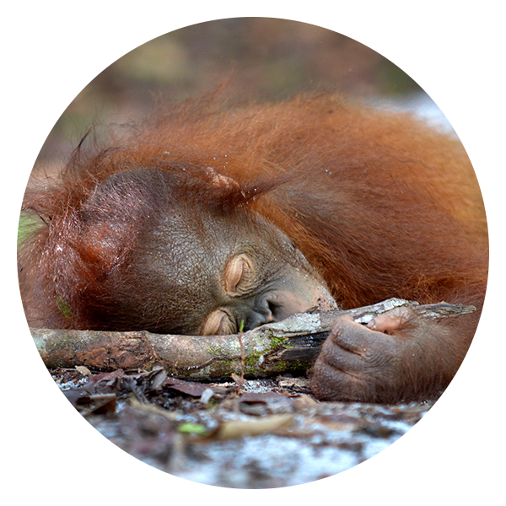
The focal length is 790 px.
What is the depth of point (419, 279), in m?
0.685
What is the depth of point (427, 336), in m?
0.597
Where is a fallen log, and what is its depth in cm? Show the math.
Pixel: (215, 349)
Opposite edges: (19, 363), (475, 309)
Apparent size = √((475 - 19)² + (363 - 309)²) = 459 px
Physical size ≈ 34.4 cm
Distance = focal length × physical size / apparent size = 790 × 34.4 / 459 = 59.2 cm
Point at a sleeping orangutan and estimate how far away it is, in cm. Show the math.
Pixel: (269, 236)
Opposite edges: (26, 209), (485, 253)
Apparent size = √((485 - 26)² + (253 - 209)²) = 461 px
Physical size ≈ 38.7 cm
Distance = focal length × physical size / apparent size = 790 × 38.7 / 461 = 66.3 cm
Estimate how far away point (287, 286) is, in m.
0.678
